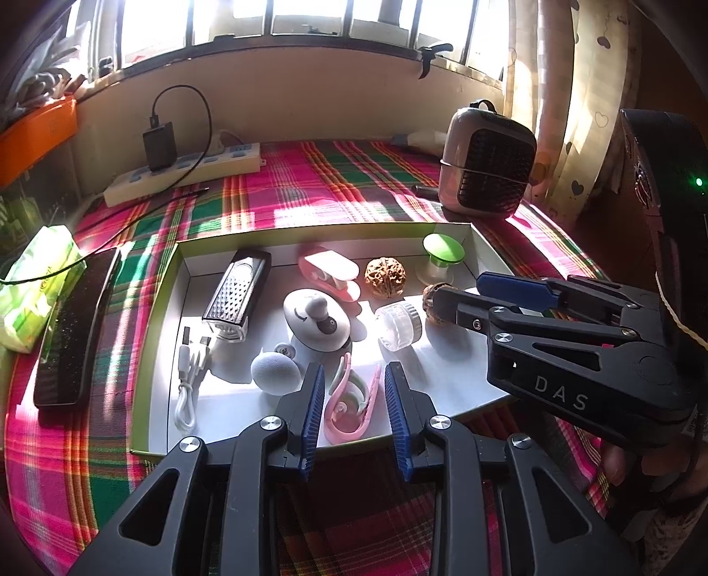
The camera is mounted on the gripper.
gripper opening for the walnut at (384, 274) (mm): 28
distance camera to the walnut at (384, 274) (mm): 180
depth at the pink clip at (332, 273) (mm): 174
